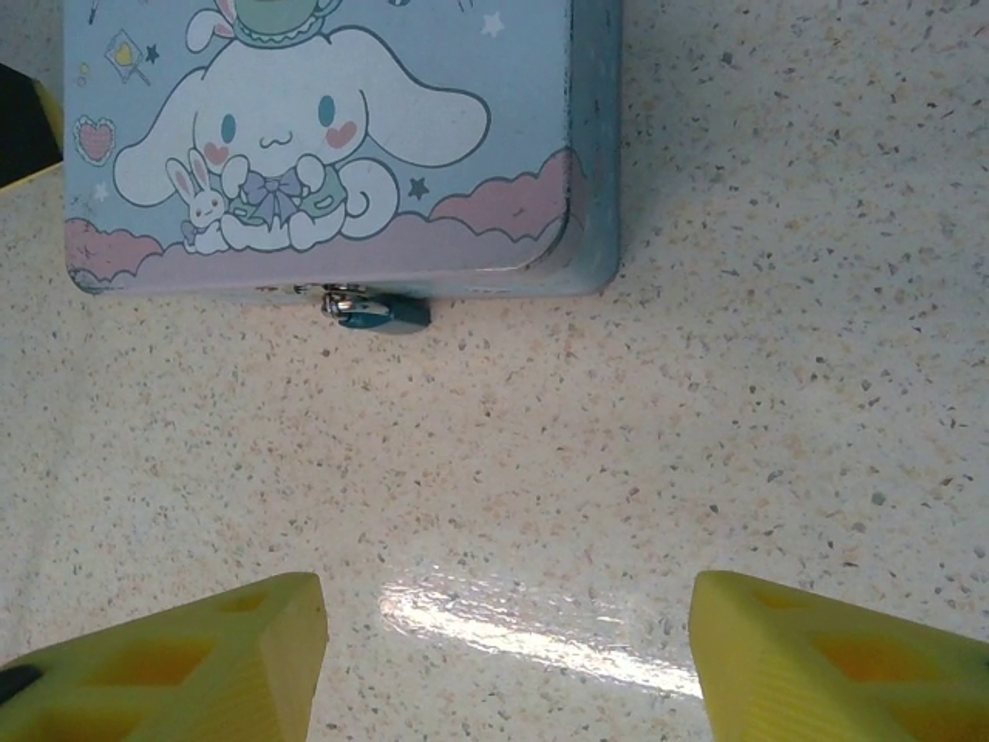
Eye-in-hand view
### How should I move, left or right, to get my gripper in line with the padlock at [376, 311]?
Left

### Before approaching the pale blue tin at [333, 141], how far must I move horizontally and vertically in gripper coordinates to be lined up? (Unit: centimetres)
Left: 4.5 cm, up: 5.8 cm

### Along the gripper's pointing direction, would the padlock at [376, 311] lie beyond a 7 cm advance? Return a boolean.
True

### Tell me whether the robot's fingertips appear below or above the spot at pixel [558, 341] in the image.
Below

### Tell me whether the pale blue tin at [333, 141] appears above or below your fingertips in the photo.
Above

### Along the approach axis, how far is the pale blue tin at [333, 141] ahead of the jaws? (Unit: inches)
4.0 in

